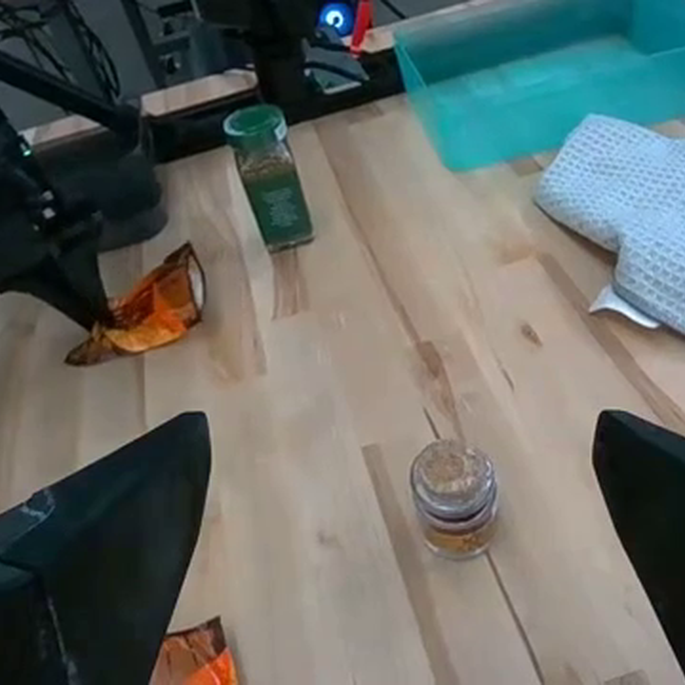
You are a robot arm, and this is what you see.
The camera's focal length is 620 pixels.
**Question:** Not the length, the width: how wide is the tiny grey-lidded jar located at column 451, row 476? (Unit: millimeters)
**Answer:** The tiny grey-lidded jar located at column 451, row 476: about 39 mm.

**Question:** Not the length, the width: how wide is the green-capped jar located at column 254, row 126? (Unit: millimeters)
**Answer:** The green-capped jar located at column 254, row 126: about 40 mm.

**Question:** The green-capped jar located at column 254, row 126: how long? (Unit: millimeters)
**Answer:** 110 mm end to end.

**Question:** distance from the tiny grey-lidded jar located at column 451, row 476 to the green-capped jar located at column 254, row 126? (Unit: millimeters)
**Answer:** Best guess: 296 mm.

